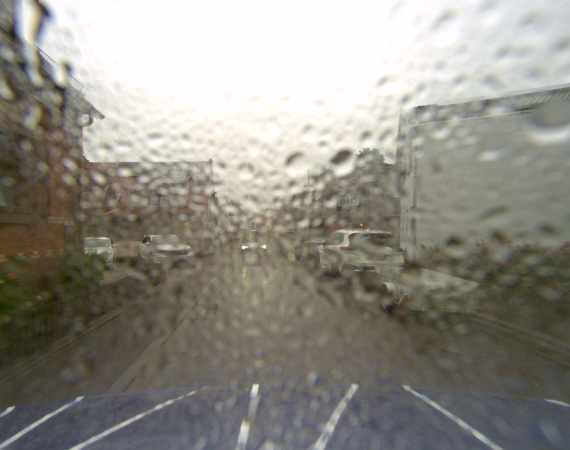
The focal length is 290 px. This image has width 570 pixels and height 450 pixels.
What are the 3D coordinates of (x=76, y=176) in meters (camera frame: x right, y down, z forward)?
(-5.06, -1.18, 6.65)

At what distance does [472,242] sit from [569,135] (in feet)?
13.5

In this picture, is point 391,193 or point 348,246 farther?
point 391,193

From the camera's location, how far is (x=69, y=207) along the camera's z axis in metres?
6.56

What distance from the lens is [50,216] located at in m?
5.93

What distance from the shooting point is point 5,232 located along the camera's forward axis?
471 centimetres

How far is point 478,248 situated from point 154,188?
21430mm

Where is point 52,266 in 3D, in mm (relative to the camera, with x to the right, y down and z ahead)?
(-5064, 897, 5842)

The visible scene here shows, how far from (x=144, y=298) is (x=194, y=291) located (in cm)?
182

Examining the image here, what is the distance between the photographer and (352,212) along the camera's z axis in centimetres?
2576

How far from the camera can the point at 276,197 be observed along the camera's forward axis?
74708mm

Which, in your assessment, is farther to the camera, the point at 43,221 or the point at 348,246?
the point at 348,246

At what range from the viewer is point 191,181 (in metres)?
24.5

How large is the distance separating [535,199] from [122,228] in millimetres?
23902

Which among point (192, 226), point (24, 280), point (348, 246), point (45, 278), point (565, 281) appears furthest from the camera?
point (192, 226)

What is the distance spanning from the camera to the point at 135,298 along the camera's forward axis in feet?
19.3

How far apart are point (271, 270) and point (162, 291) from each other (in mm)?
5627

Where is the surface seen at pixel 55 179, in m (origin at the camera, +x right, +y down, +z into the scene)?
(-5.17, -1.03, 6.15)

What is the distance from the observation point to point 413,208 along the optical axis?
1373cm

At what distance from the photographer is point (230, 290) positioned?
8.64 meters

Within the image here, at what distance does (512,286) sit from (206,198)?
68.1 ft

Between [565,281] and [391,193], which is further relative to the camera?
[391,193]

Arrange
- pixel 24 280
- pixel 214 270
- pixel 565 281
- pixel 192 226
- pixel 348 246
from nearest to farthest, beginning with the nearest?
pixel 24 280, pixel 565 281, pixel 348 246, pixel 214 270, pixel 192 226
